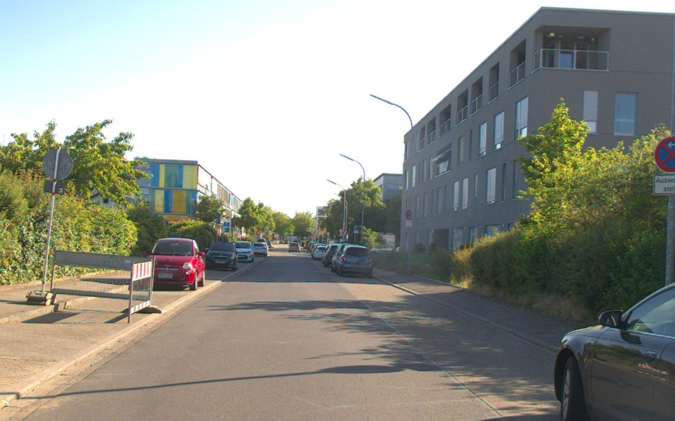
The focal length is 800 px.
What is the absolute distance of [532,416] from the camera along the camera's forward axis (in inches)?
298

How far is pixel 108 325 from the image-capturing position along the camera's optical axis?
13721mm

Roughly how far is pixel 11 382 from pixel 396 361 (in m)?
4.85

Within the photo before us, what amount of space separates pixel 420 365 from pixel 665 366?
5.05m

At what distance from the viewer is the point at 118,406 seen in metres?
7.35

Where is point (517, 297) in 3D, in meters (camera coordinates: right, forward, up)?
(5.11, 22.86, -2.37)

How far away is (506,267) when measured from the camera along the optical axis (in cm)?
2378

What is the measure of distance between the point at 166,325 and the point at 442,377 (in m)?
6.40

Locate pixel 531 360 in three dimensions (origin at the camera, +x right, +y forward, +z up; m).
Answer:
(2.82, 11.67, -2.08)

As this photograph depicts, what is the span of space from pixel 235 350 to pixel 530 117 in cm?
4156

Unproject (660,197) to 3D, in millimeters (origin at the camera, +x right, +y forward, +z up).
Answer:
(6433, 16215, 244)

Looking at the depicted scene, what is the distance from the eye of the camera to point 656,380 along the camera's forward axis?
5.64 metres

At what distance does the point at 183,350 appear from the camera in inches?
438

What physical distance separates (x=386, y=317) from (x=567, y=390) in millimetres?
10051

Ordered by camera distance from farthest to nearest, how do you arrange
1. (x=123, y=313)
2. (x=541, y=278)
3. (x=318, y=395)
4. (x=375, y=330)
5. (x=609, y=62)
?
1. (x=609, y=62)
2. (x=541, y=278)
3. (x=123, y=313)
4. (x=375, y=330)
5. (x=318, y=395)

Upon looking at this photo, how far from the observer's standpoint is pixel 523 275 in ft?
73.9

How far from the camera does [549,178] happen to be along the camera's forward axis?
21.0m

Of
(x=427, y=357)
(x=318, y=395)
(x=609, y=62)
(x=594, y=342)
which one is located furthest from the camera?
(x=609, y=62)

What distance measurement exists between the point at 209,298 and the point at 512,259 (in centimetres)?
889

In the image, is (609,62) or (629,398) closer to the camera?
(629,398)

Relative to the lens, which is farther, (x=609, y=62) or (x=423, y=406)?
(x=609, y=62)

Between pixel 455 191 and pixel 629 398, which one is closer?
pixel 629 398

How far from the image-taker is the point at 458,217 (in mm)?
69441
